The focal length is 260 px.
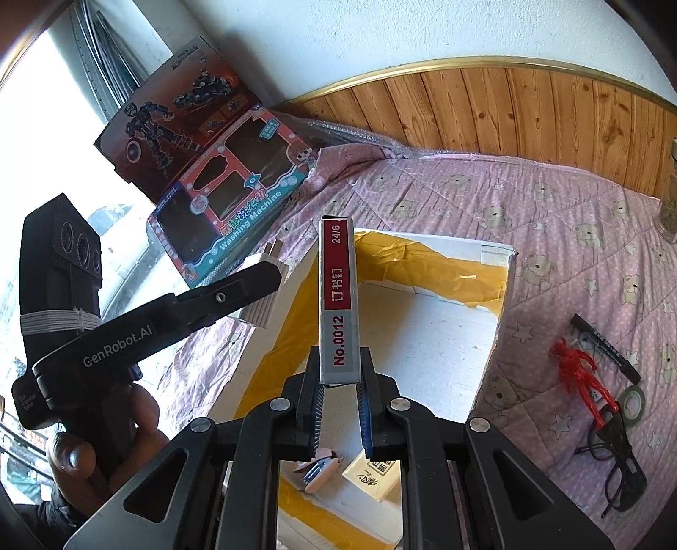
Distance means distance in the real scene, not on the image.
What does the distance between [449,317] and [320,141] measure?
56.3cm

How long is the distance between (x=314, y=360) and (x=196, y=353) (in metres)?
0.487

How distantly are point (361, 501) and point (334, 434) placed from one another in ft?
0.304

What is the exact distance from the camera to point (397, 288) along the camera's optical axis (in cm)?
35.8

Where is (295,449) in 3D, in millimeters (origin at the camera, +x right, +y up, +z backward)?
(-13, -48, -66)

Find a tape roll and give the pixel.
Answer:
(633,402)

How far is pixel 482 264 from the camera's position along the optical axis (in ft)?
0.748

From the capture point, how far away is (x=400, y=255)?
29.1 centimetres

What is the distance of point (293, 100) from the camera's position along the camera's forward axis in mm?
608

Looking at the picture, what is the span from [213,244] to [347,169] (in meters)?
0.392

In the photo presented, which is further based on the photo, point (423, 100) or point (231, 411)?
point (423, 100)

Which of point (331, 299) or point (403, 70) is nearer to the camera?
point (331, 299)

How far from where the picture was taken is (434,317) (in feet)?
1.043

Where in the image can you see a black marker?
[605,347]

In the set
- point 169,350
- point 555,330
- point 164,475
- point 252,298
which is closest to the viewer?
point 164,475

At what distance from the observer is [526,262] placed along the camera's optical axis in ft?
0.972

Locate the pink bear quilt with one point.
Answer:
[571, 237]

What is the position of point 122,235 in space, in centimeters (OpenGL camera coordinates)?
(-377.6, 91.0, -333.4)

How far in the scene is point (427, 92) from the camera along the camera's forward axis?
0.415m

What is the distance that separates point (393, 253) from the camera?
0.962ft
